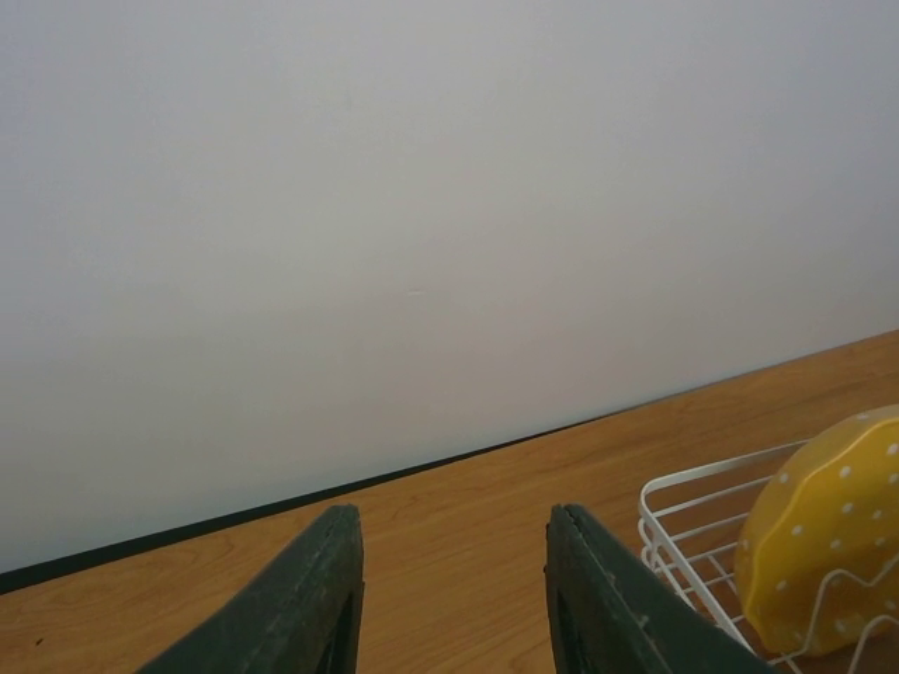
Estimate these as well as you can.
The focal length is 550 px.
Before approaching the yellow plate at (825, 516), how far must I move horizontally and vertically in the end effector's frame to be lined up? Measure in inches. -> 9.1 inches right / 6.6 inches down
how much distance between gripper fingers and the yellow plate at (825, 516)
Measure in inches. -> 13.5 inches
